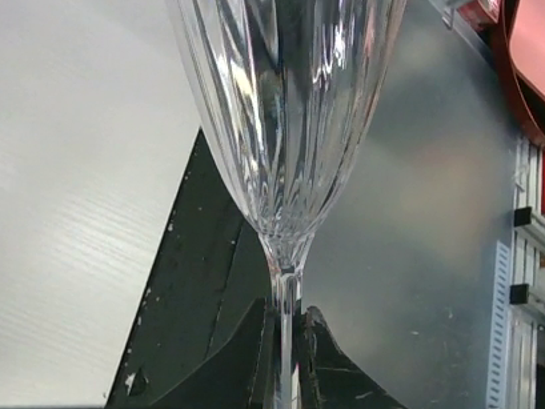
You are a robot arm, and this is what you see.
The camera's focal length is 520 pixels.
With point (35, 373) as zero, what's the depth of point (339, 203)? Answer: Roughly 8 in farther from the camera.
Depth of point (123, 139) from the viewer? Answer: 16 in.
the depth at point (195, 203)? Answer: It's 17 in away.
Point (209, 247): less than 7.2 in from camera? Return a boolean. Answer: false
